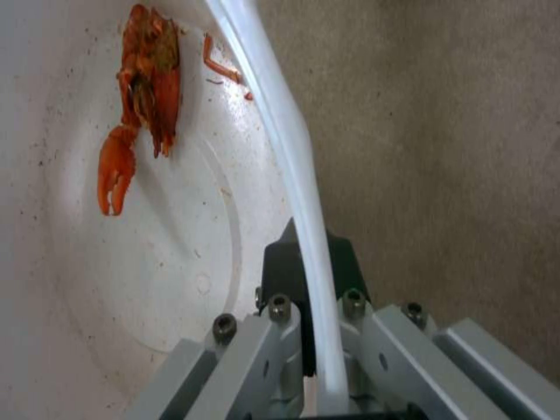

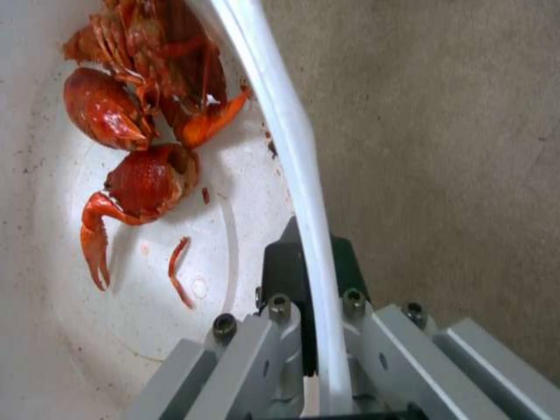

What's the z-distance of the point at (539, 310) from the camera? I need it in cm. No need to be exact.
64 cm

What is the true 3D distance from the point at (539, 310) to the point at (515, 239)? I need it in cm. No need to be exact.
14 cm

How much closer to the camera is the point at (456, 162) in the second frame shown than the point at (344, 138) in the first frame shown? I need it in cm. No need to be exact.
10 cm

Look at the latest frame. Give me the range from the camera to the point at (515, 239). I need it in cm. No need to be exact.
63 cm

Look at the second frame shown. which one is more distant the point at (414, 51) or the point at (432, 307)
The point at (432, 307)

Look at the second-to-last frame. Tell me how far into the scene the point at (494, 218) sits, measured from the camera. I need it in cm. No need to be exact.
65 cm

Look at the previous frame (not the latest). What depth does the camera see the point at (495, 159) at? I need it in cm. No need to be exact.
62 cm

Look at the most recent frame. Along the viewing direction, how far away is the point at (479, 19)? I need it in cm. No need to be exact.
57 cm

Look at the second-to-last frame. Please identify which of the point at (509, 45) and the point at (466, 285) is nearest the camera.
The point at (509, 45)

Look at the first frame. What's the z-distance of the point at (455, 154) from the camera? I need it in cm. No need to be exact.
65 cm

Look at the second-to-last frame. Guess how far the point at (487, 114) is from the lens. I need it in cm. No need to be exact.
60 cm

